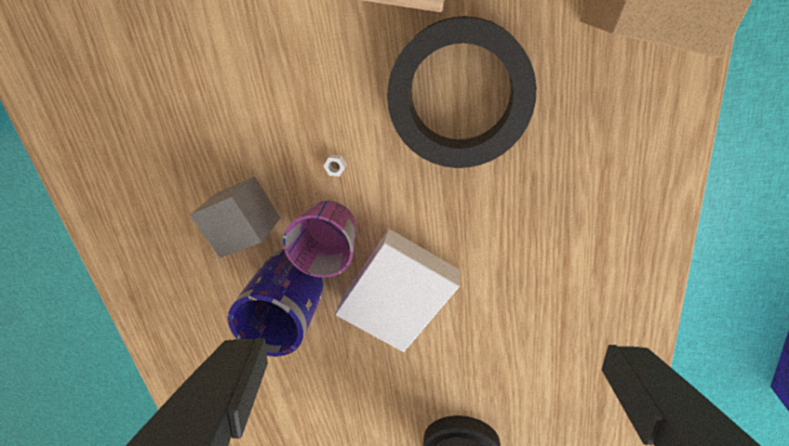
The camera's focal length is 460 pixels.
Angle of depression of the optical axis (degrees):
61 deg
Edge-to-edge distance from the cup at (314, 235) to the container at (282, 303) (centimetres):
1.1 centimetres
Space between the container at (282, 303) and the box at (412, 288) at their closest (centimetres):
1.9 centimetres
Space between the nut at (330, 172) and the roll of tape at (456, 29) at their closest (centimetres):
5.9 centimetres
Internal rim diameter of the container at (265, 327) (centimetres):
5.8 centimetres
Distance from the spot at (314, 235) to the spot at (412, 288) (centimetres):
10.4 centimetres
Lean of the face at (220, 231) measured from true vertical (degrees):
90 deg
